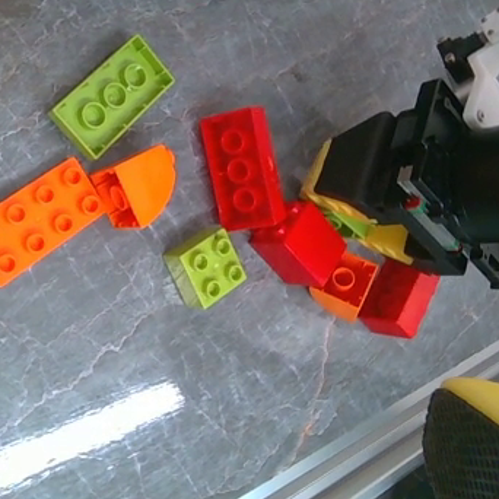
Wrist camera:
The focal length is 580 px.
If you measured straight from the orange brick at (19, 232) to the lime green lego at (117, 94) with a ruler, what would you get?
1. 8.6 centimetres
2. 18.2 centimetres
1
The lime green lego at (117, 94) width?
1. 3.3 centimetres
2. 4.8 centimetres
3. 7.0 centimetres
1
